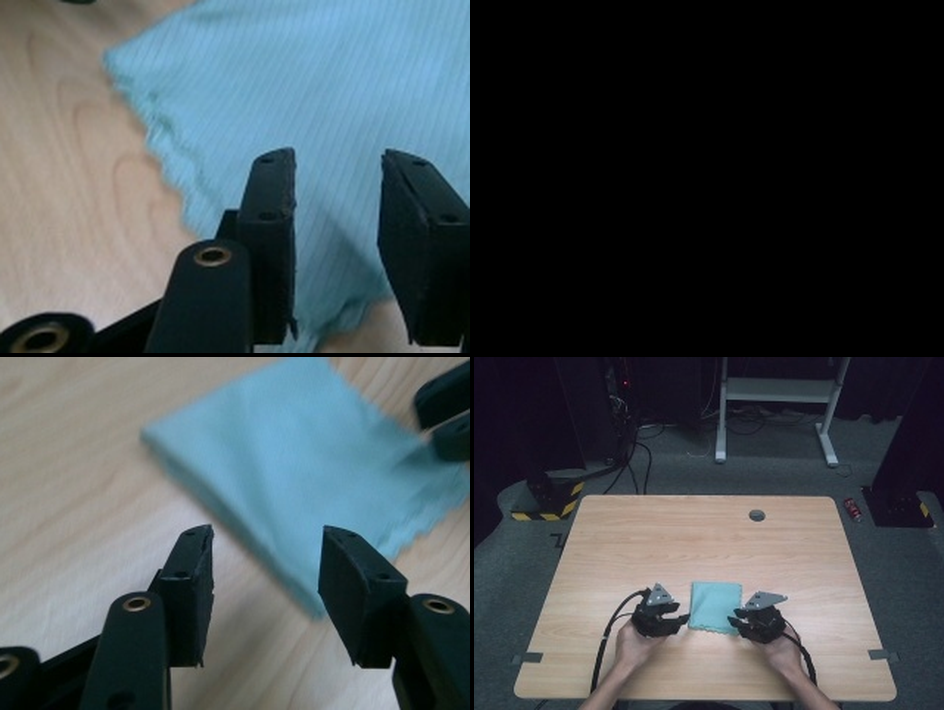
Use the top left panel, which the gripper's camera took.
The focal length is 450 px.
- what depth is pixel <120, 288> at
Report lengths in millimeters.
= 128
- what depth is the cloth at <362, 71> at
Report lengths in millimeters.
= 150
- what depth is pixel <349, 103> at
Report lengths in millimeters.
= 144
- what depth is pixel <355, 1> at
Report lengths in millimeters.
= 168
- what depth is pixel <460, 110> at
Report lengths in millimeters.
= 136
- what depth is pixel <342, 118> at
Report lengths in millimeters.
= 142
